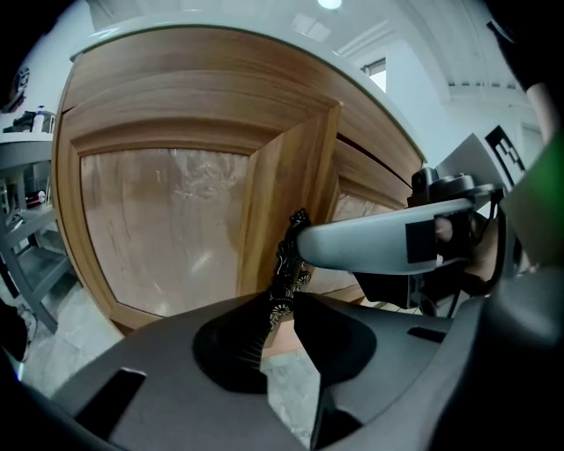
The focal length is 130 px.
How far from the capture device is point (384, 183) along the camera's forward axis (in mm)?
159

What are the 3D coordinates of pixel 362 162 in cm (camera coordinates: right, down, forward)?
(9.4, -7.6, 13.1)

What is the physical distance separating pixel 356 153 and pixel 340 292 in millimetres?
252

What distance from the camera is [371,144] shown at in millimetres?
126

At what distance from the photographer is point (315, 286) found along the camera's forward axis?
8.31 inches

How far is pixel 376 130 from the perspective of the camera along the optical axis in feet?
0.397

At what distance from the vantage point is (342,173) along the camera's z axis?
12.9 centimetres

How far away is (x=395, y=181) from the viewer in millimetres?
166

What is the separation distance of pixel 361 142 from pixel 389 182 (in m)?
0.086

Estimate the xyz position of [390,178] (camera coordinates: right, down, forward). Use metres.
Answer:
(0.164, -0.074, 0.159)

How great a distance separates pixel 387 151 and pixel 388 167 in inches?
0.91

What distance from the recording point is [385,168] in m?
0.148

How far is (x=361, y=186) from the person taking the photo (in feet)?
0.480

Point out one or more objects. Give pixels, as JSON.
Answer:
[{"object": "dark ornate metal handle", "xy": [288, 263]}, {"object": "wooden cabinet door", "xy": [283, 194]}]
